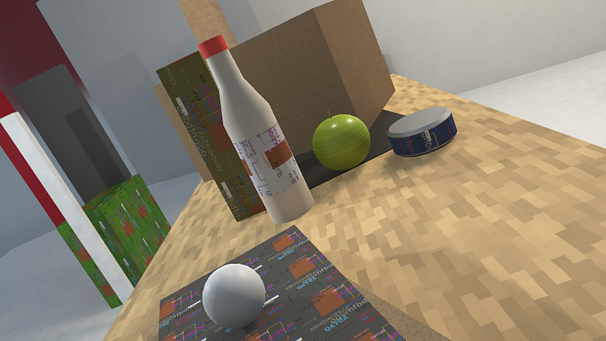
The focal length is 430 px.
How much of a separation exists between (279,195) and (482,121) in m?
0.281

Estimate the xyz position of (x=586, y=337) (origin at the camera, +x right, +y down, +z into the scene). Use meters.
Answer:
(0.147, 0.087, 0.221)

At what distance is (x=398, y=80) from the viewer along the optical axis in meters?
1.022

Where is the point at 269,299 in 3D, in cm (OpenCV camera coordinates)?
(-2.3, 8.8, 29.0)

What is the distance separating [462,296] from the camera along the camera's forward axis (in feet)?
0.934

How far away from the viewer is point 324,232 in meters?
0.458

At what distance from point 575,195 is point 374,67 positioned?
0.562 meters

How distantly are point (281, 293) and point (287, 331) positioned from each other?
42 mm

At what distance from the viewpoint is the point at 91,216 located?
230.6 cm

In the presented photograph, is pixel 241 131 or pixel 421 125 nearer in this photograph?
pixel 241 131

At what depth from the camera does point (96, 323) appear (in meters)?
2.393

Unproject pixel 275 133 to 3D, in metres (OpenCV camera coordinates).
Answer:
(-0.032, -0.043, 0.502)

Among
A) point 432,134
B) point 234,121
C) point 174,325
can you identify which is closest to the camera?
point 174,325

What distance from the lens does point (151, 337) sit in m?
0.356

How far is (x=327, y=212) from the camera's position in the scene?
500mm

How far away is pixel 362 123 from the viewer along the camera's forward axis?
0.581 m

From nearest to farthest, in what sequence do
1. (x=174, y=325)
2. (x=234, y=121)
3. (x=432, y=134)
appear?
(x=174, y=325) → (x=234, y=121) → (x=432, y=134)

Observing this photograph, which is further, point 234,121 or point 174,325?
point 234,121

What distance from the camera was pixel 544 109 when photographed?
2448mm

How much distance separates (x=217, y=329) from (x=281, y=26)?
1.738ft

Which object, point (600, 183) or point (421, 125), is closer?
point (600, 183)

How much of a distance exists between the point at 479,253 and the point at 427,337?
0.368 feet

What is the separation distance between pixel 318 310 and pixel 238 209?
0.352 meters
